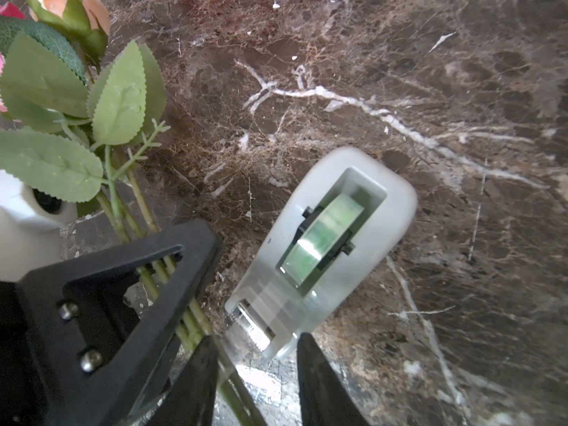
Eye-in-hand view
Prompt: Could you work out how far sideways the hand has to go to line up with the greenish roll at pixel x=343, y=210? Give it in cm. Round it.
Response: 4 centimeters right, approximately.

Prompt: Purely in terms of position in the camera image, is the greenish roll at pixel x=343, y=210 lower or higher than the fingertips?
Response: The greenish roll at pixel x=343, y=210 is higher in the camera image.

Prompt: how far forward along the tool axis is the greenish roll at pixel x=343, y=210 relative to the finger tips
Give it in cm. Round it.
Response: 3 centimeters more.

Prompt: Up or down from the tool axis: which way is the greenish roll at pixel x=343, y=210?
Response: Move the gripper up.

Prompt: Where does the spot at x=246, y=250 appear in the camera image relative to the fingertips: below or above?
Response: In the camera image, the spot at x=246, y=250 is above the fingertips.

